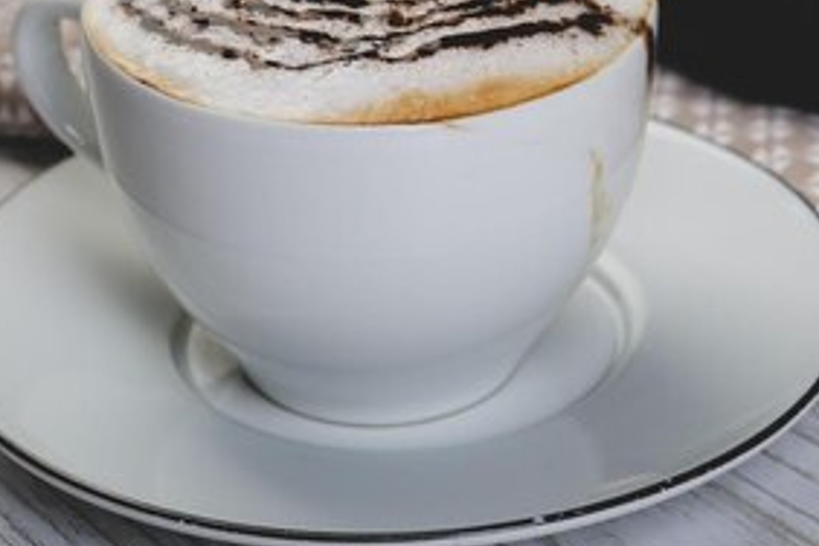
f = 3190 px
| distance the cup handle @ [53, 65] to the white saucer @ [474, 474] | 11.5 centimeters |
